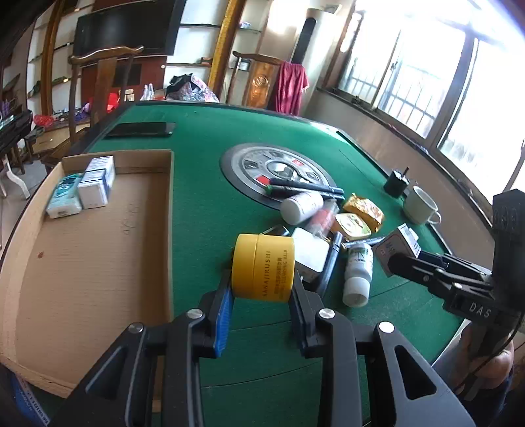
Pushing the black phone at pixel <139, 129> to the cardboard box at pixel <115, 280> moves it, in depth from the camera, closer
Moving the cardboard box at pixel <115, 280> over to the yellow roll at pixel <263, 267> requires a horizontal shift in the frame to the right.
the on-screen vertical direction for getting the black phone to the yellow roll is down
Measured against the black phone, the yellow roll falls to the right in the image.
the yellow roll is the destination; in depth from the camera, the black phone goes closer
The cardboard box at pixel <115, 280> is the target; the vertical direction the black phone needs to travel in the image is down.
